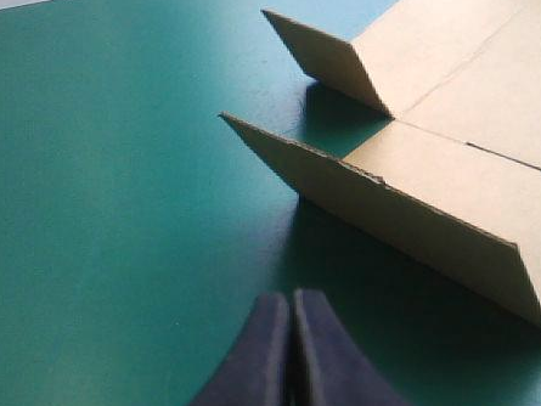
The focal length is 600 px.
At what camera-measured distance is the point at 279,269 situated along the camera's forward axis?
0.347 meters

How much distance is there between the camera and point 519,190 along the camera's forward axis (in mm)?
366

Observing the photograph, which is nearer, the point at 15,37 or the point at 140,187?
the point at 140,187

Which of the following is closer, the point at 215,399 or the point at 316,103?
the point at 215,399

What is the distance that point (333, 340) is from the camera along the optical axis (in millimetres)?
95

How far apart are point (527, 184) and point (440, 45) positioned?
0.513 ft

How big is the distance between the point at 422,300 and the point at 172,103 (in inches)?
10.68

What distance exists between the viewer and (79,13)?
645 mm

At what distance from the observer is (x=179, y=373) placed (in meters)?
0.307

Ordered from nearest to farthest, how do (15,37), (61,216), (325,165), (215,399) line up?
(215,399)
(325,165)
(61,216)
(15,37)

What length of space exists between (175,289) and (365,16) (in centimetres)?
34.1

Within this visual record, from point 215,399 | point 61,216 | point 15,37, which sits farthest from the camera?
point 15,37

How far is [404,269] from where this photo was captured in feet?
1.097

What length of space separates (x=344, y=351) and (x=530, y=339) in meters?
0.236

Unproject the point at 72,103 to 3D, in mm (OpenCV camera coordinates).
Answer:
(-168, -84, 512)

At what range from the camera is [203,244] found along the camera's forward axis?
36.9cm

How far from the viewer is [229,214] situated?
386mm

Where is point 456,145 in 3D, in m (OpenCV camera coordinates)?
(0.126, -0.039, 0.404)

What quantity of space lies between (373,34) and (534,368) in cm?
28.0

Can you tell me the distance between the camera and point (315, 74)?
18.72 inches

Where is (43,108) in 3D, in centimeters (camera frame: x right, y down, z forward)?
(-19.2, -8.0, 51.1)

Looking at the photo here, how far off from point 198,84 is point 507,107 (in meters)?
0.247

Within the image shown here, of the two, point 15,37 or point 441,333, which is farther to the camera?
point 15,37
